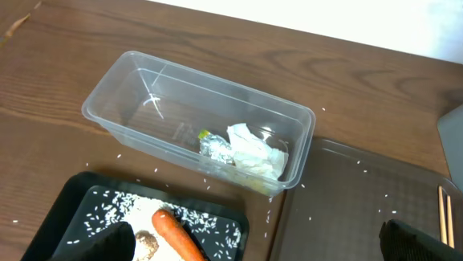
Input: How far forward along the tool axis does the black tray near 62,228 sit relative to the gripper's fingertips?
a. 207 mm b. 295 mm
Output: a
Input: Looking at the image, does the black tray near 62,228 sit to the right of the end effector?
a. Yes b. No
Output: b
